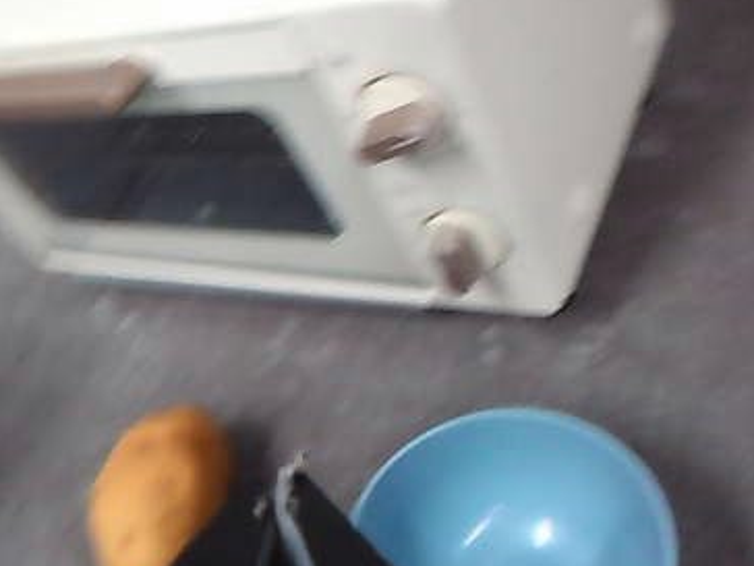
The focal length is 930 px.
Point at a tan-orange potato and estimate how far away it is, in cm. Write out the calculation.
Position in the image: (162, 484)
Edge pixels: (96, 558), (213, 421)
Apparent size = √((213 - 96)² + (558 - 421)²) = 180 px
Physical size ≈ 8.5 cm
Depth = focal length · physical size / apparent size = 930 · 8.5 / 180 = 43.9 cm
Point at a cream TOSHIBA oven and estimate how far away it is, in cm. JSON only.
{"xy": [336, 59], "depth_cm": 35.1}
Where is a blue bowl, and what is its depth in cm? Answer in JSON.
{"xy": [520, 519], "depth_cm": 39.3}
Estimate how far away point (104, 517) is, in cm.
44.0
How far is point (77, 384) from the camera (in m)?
0.588
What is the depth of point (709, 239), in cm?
45.2
